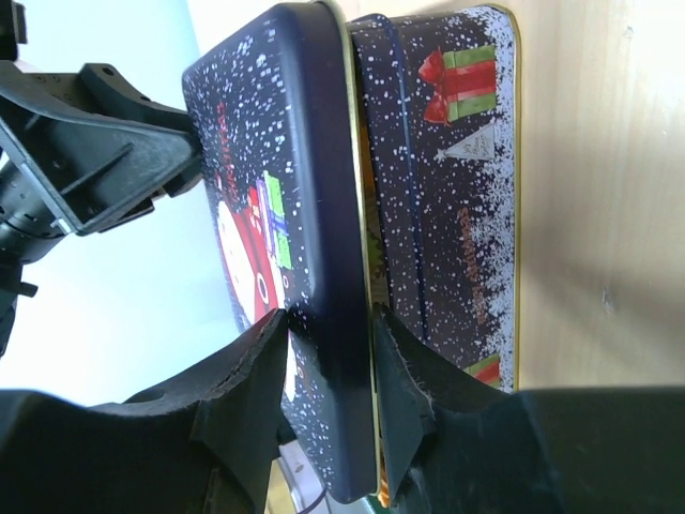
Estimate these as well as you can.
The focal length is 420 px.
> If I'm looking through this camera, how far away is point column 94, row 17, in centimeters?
59.4 cm
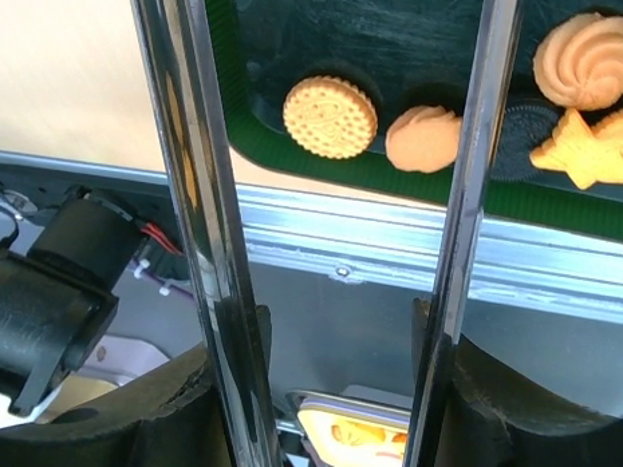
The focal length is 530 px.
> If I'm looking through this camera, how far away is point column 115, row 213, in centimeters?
40.3 cm
